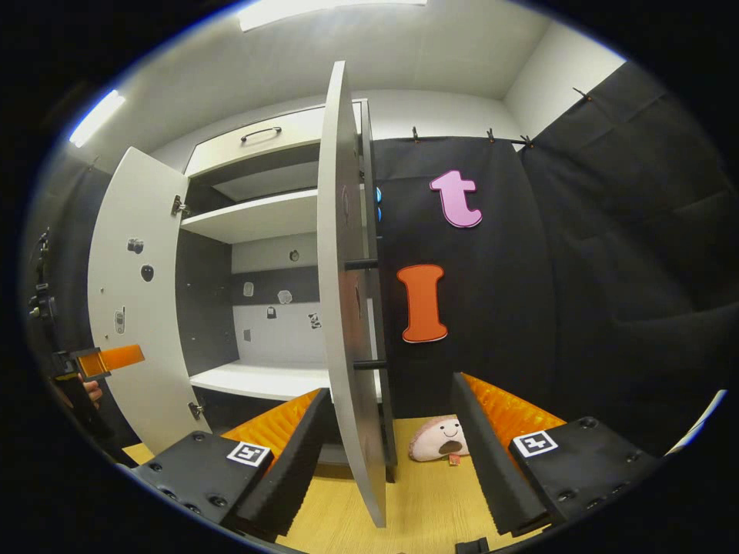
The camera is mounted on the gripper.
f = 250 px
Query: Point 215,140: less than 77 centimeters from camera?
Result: yes
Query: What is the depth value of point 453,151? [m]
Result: approximately 0.654 meters
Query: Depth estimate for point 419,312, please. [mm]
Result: approximately 605 millimeters
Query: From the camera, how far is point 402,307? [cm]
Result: approximately 61.5 centimeters
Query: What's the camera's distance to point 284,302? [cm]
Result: approximately 52.1 centimeters
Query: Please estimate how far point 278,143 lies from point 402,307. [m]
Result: approximately 0.508 meters
